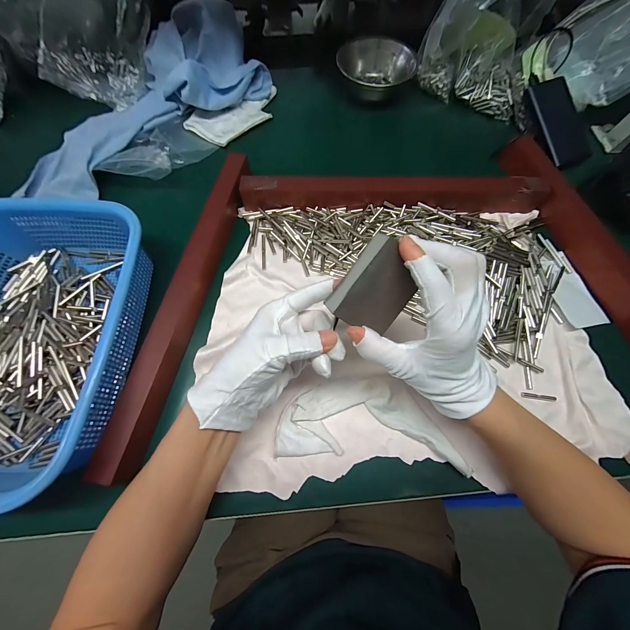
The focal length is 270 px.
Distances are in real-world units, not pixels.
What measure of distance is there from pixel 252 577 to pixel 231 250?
0.408 metres

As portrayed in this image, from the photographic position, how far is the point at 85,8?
424 mm

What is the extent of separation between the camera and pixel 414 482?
0.262m

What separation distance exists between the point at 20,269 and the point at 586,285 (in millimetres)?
703

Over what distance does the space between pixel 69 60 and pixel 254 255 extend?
0.419 metres

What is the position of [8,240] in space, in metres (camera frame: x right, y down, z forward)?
(-0.366, -0.088, 0.323)

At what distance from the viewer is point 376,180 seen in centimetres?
35.3

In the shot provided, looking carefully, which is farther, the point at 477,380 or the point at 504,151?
the point at 504,151

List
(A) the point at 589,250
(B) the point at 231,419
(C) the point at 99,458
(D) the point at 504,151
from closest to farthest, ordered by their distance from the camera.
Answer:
(B) the point at 231,419 → (C) the point at 99,458 → (A) the point at 589,250 → (D) the point at 504,151

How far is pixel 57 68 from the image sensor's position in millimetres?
401

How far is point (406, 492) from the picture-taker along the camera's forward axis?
258mm

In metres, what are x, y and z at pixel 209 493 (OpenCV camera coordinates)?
(-0.088, 0.151, 0.228)

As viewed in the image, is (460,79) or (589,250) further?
(460,79)

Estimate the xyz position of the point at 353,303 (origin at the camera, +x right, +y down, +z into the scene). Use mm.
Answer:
(28, -8, 200)

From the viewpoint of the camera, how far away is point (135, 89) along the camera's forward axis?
446 millimetres

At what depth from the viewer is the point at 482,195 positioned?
1.190ft

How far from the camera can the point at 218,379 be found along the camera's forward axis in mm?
203

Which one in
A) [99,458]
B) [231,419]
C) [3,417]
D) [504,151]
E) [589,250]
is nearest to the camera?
[231,419]

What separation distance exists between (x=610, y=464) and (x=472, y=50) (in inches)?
23.13

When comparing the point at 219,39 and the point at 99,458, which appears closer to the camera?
the point at 99,458

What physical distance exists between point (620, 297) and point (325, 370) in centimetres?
37.1

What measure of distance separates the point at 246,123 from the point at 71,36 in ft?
0.908

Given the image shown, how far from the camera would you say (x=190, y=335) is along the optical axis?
315 mm
